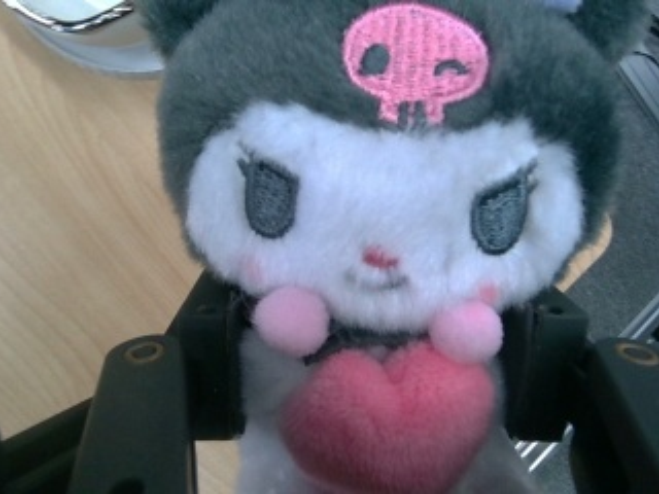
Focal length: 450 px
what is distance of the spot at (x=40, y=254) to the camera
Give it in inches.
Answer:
11.6 in
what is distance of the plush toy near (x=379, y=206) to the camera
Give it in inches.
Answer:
2.6 in
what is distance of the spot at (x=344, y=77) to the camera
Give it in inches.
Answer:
2.4 in
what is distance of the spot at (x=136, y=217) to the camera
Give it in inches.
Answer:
12.1 in
